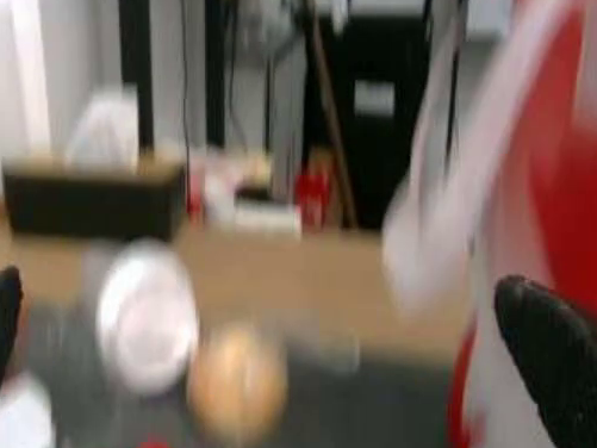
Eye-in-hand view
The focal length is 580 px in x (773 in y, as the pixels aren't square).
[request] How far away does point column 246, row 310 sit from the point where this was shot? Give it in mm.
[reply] Maybe 621 millimetres.
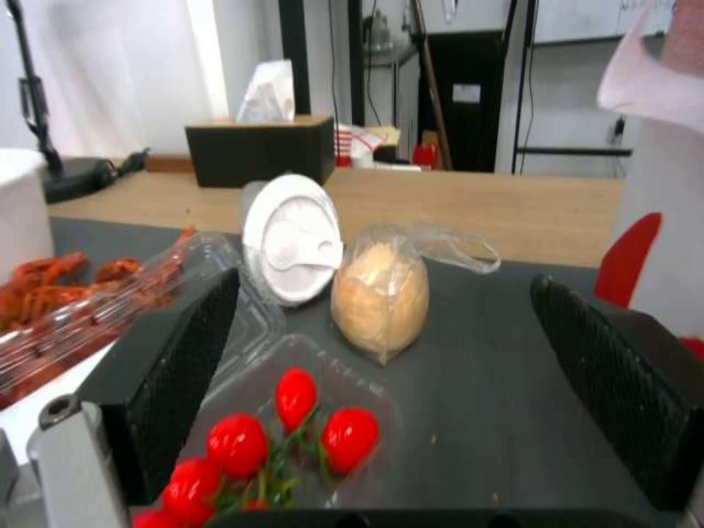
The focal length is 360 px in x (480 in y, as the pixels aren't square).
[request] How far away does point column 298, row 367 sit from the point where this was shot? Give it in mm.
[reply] Maybe 249 millimetres.
